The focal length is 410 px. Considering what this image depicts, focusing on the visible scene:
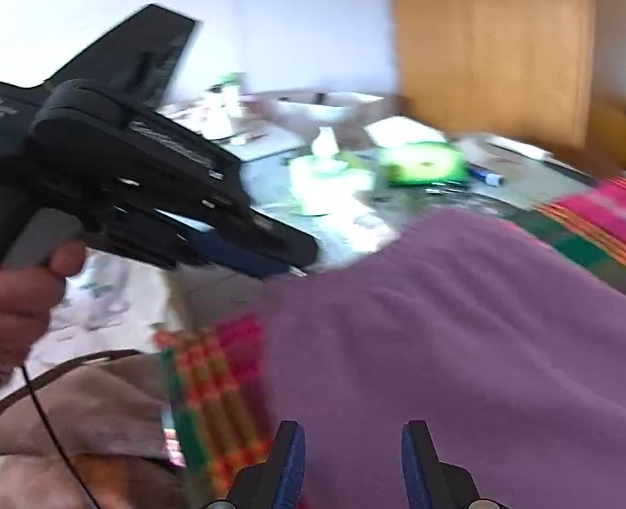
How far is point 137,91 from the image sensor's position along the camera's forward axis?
0.567 feet

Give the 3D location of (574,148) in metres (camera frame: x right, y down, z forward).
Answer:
(0.677, -0.313, 0.913)

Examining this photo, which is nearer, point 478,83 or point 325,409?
point 325,409

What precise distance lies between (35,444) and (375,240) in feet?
1.77

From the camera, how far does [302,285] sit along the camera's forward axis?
213 mm

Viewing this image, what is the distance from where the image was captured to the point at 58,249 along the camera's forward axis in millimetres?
148

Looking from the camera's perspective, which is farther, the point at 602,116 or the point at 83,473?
the point at 602,116

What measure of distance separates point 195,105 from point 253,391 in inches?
44.80

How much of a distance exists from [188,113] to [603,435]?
1.20 m

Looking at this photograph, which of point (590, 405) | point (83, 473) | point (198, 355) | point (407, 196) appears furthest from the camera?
point (407, 196)

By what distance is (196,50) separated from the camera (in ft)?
3.94

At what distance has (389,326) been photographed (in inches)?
7.06

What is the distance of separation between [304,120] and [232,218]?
44.82 inches

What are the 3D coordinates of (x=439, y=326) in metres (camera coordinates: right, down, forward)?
(0.057, 0.031, 0.176)

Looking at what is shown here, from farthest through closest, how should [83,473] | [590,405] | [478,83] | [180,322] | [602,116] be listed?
1. [478,83]
2. [602,116]
3. [180,322]
4. [83,473]
5. [590,405]

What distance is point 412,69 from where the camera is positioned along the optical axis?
140.6 cm

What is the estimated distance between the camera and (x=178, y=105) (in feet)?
4.02

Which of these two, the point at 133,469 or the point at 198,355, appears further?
the point at 133,469

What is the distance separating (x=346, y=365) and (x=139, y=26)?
185mm

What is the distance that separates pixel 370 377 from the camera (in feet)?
0.53

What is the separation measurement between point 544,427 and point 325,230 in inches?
17.87

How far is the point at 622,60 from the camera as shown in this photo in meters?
0.84

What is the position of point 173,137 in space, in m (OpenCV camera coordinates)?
(-0.051, -0.044, 0.142)
